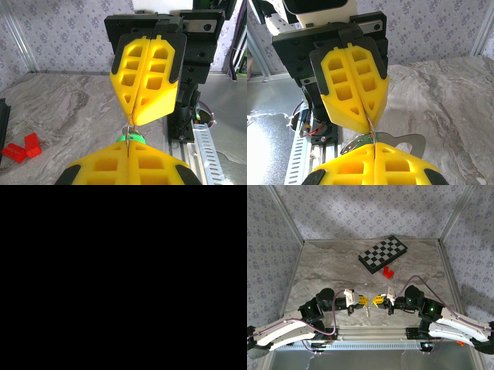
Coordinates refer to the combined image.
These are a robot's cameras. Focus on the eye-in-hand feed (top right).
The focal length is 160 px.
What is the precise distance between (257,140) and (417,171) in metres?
0.510

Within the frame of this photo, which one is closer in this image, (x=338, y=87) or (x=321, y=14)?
(x=338, y=87)

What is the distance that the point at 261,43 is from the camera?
62.6cm

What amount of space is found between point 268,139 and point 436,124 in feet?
1.563

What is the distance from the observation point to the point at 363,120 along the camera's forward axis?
0.106 meters

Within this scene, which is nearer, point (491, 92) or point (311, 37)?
point (311, 37)

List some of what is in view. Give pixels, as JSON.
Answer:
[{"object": "keyring", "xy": [371, 126]}]

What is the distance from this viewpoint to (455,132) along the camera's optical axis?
440 millimetres

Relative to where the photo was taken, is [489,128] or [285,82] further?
[285,82]

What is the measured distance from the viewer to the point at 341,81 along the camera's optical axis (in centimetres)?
12.0

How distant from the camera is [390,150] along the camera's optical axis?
8.1 centimetres

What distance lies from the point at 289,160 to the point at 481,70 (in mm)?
778

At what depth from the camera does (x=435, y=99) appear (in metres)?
0.543

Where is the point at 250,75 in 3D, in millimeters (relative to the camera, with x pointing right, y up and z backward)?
(-515, 74, -685)

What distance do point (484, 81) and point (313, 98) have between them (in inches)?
24.77

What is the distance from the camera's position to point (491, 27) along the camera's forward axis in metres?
0.735

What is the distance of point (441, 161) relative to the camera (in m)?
0.377

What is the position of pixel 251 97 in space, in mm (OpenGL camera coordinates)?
(-430, -18, -577)
